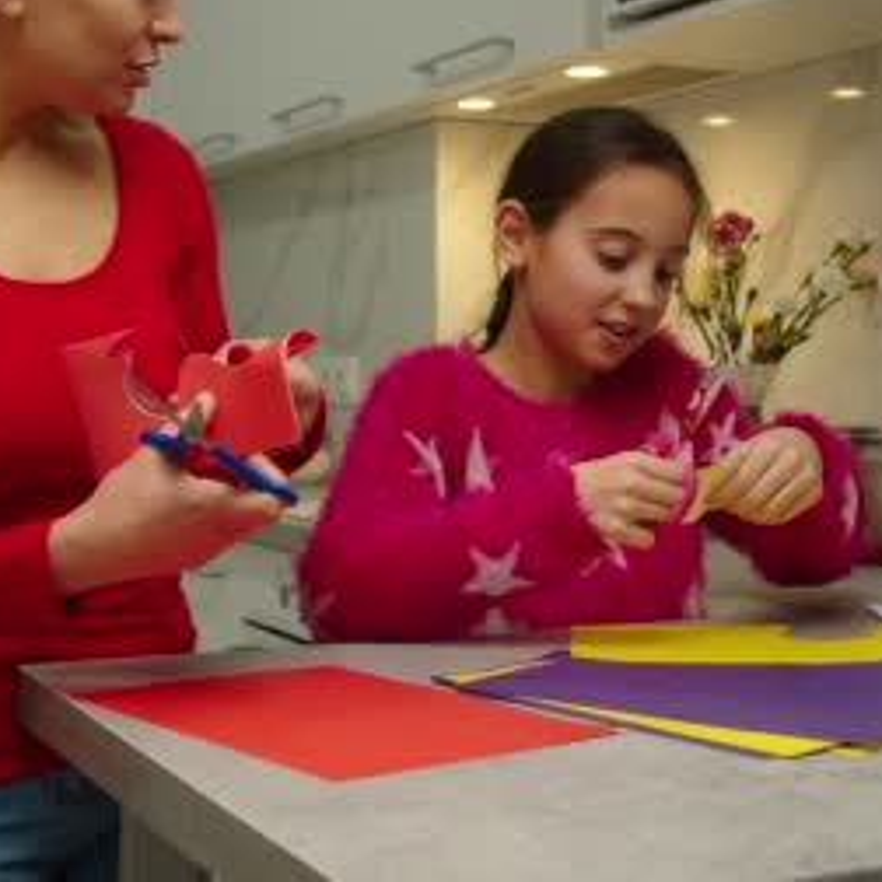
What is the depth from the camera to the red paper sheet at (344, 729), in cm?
85.1
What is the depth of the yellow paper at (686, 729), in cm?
78.7
